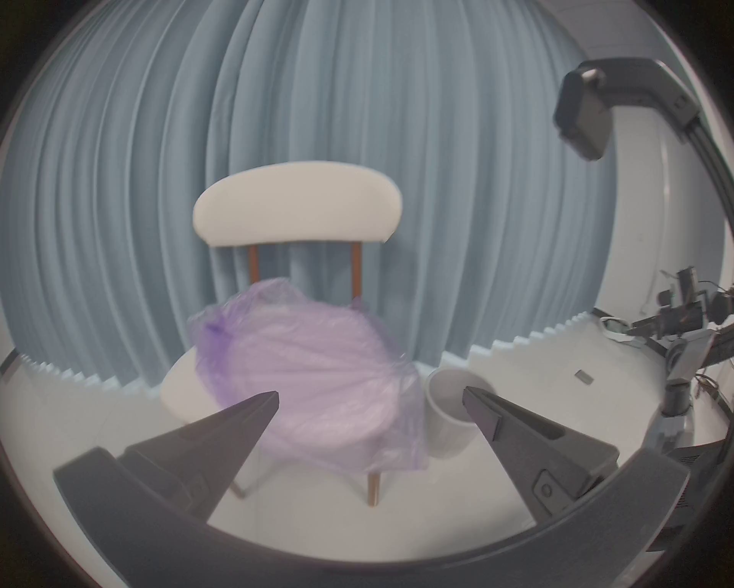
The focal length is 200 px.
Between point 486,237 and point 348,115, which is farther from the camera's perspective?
point 486,237

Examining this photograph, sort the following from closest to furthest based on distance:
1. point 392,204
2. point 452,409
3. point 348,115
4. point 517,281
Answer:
1. point 392,204
2. point 348,115
3. point 452,409
4. point 517,281

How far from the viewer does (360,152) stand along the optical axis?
0.54 meters

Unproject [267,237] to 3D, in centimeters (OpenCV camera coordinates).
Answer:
(-24.5, -14.0, 44.8)

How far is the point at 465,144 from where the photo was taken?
537 mm

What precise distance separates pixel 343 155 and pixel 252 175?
305 mm

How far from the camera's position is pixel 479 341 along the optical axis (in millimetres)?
986

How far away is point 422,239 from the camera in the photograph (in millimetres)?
600

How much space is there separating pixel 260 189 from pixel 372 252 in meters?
0.36

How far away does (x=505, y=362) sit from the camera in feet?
3.00

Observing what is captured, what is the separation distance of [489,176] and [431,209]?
335mm

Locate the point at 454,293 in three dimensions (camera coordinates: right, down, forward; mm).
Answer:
(336, -5, 725)

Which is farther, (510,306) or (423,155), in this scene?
(510,306)

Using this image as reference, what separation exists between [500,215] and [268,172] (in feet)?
2.67

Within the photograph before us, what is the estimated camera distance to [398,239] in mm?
635

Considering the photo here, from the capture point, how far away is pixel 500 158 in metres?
0.59

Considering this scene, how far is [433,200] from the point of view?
2.017 ft

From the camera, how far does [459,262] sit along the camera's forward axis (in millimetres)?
683

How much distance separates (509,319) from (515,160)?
82.3 cm

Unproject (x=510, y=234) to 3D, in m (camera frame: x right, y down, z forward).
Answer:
(0.662, -0.277, 0.776)

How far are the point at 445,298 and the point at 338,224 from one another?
51.0cm

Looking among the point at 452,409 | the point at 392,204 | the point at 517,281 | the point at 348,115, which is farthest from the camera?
the point at 517,281
